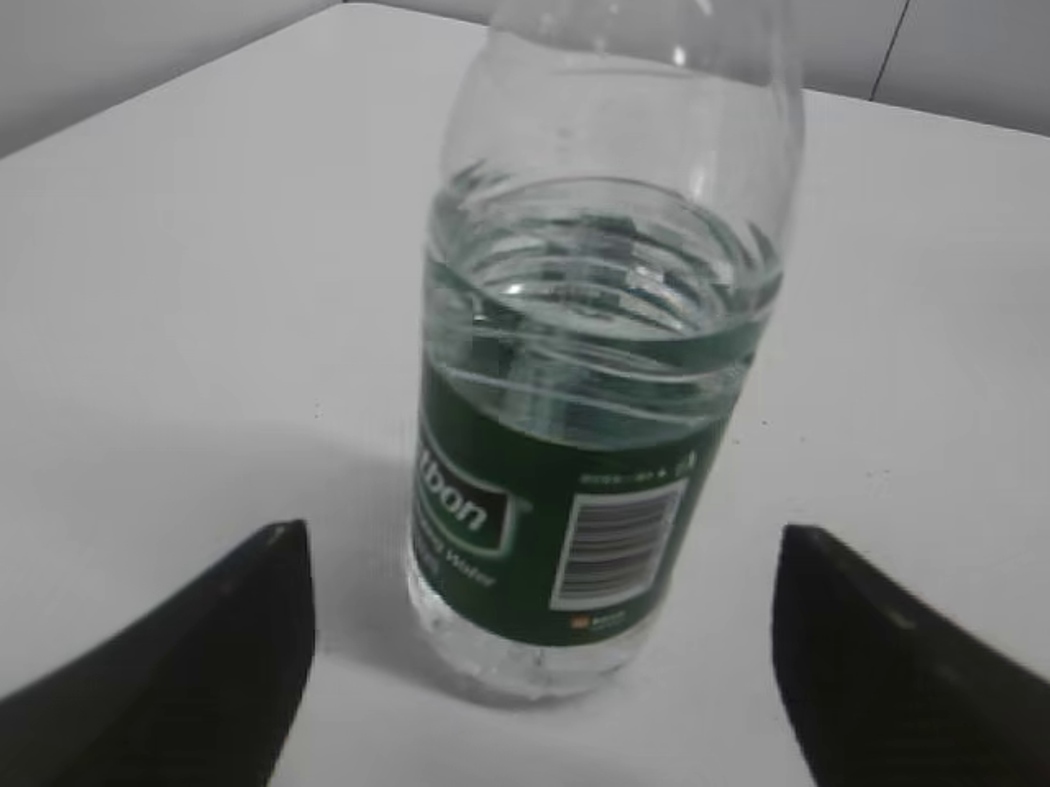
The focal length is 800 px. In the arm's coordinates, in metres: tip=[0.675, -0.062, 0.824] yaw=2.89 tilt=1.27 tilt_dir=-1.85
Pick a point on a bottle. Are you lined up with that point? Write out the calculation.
Bottle: pixel (611, 356)
Spot straight below the gripper: (515, 783)
Error right in the image: about 0.010 m
Error up in the image: about 0.023 m
Image right, in the arm's axes = (cos(yaw), sin(yaw)) = (cos(2.89), sin(2.89)) = (-0.969, 0.249)
Image up, in the arm's axes = (-sin(yaw), cos(yaw)) = (-0.249, -0.969)
Move = error right * image right + error up * image up = 0.010 * (-0.969, 0.249) + 0.023 * (-0.249, -0.969) = (-0.015, -0.020) m
New position = tip + move = (0.675, -0.062) + (-0.015, -0.020) = (0.660, -0.082) m
Distance to move = sqrt((-0.015)^2 + (-0.020)^2) = 0.025 m
Lined up (within 0.02 m)? 0.025 >= 0.02, so no
